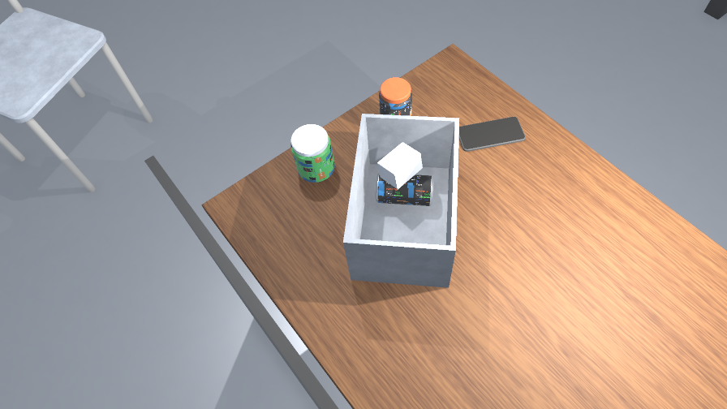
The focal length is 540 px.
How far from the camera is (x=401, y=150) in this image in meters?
1.132

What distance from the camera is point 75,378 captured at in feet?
5.773

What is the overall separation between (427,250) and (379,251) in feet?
0.291

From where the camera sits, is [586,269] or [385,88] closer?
[586,269]

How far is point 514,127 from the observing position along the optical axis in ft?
4.211

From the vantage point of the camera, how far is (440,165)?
1236 mm

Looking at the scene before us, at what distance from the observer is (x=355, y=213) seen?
3.465 ft

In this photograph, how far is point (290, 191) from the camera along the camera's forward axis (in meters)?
1.239

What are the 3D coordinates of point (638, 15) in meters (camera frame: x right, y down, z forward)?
(1.250, -0.860, 2.460)

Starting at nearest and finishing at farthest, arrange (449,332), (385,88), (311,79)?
(449,332)
(385,88)
(311,79)

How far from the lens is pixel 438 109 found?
4.386 ft

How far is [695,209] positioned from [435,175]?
124.4cm

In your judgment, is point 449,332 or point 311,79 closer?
point 449,332

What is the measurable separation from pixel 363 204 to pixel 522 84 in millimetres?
1396

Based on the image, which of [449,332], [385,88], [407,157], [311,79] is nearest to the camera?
[449,332]

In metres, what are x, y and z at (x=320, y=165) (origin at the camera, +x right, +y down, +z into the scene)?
(-0.094, -0.085, 1.193)

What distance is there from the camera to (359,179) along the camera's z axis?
3.521 feet

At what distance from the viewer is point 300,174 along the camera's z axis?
1236mm

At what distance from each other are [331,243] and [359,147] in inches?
8.82

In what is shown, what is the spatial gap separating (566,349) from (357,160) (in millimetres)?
534

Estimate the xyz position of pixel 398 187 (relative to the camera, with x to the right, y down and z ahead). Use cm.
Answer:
(7.4, -3.6, 112.9)

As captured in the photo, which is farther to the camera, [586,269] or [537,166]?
[537,166]

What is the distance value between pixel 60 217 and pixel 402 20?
1691 mm
